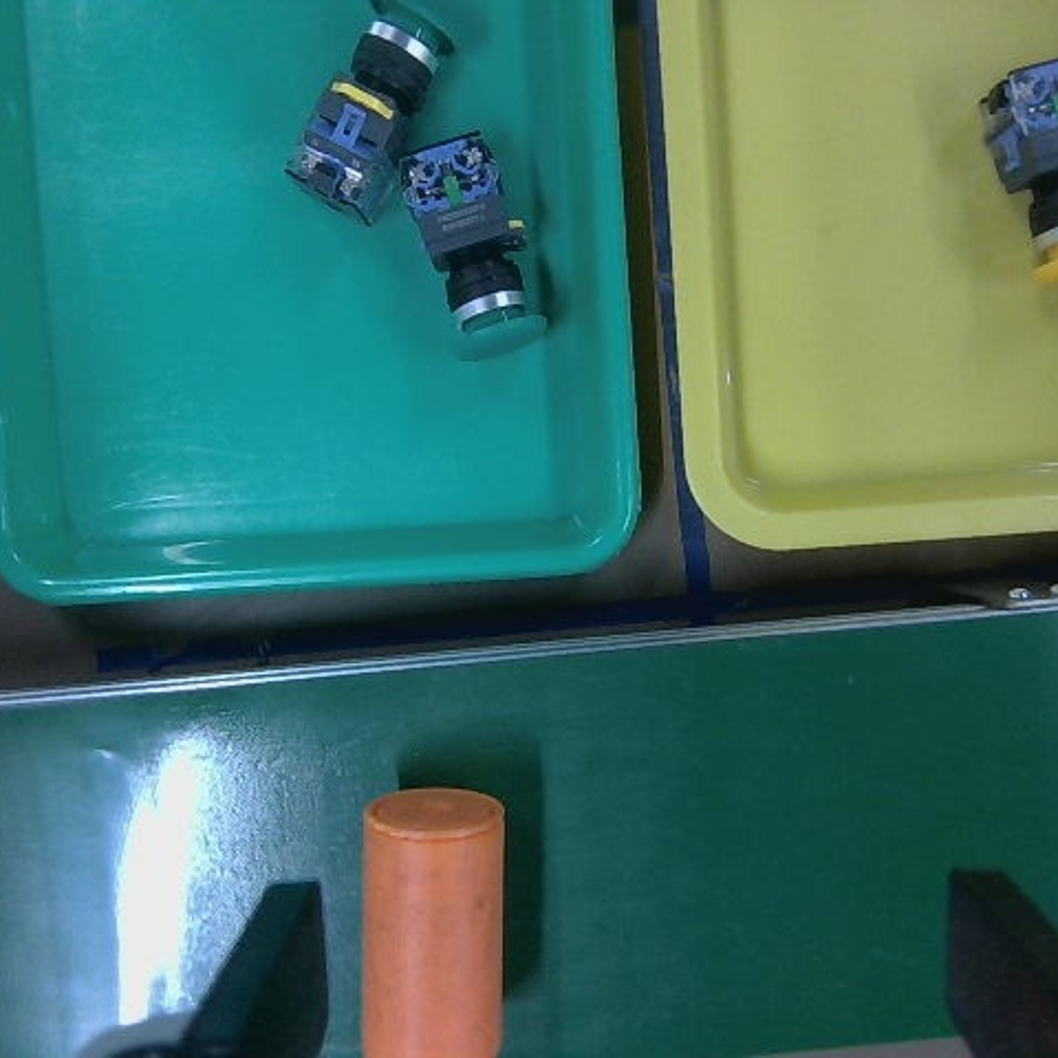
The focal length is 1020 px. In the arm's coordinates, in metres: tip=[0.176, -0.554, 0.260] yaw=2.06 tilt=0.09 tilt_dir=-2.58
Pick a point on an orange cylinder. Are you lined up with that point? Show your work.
Orange cylinder: pixel (433, 843)
Spot straight below the gripper: (595, 695)
Offset right in the picture ≈ -0.052 m
Offset up in the picture ≈ -0.041 m
Picture right, in the arm's axes = (cos(yaw), sin(yaw)) = (cos(2.06), sin(2.06)) = (-0.470, 0.883)
Picture up, in the arm's axes = (-sin(yaw), cos(yaw)) = (-0.883, -0.470)
Move = offset right * picture right + offset up * picture up = -0.052 * (-0.470, 0.883) + (-0.041) * (-0.883, -0.470) = (0.061, -0.027) m
Target = tip + move = (0.176, -0.554) + (0.061, -0.027) = (0.237, -0.581) m
Distance to move = sqrt(0.061^2 + (-0.027)^2) = 0.067 m
Lined up (within 0.02 m)? 0.067 >= 0.02, so no
